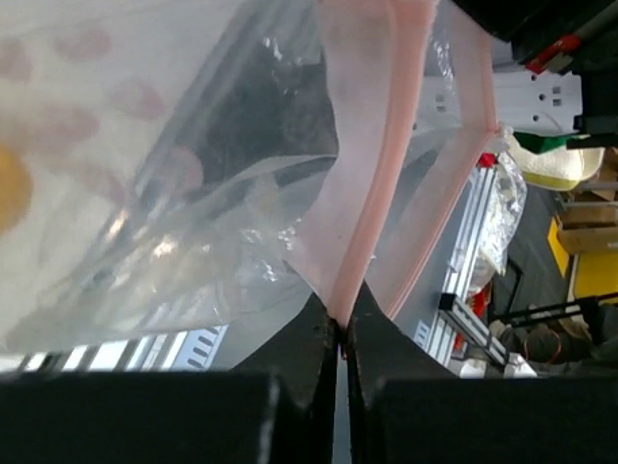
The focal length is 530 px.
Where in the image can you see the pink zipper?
(376, 130)

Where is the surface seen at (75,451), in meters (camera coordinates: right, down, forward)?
(-0.014, 0.013, 0.033)

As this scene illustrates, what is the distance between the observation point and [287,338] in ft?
0.32

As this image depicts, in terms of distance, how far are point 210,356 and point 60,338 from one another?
151 mm

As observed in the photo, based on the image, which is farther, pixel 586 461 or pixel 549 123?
pixel 549 123

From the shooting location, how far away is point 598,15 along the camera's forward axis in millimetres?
150

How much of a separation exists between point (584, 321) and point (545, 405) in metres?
3.07

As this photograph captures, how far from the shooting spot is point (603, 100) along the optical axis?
409 millimetres

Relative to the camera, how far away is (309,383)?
7.4 cm

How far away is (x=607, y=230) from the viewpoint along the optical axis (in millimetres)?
3620

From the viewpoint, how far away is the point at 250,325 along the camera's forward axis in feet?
1.79

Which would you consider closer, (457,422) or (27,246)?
(457,422)

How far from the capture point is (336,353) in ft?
0.29

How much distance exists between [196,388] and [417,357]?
5.7 cm

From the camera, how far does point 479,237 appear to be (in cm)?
94.7

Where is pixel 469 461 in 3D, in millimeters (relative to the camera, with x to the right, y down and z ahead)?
(9, 13, 31)

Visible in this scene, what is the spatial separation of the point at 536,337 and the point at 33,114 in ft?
10.15

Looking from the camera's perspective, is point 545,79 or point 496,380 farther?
point 545,79
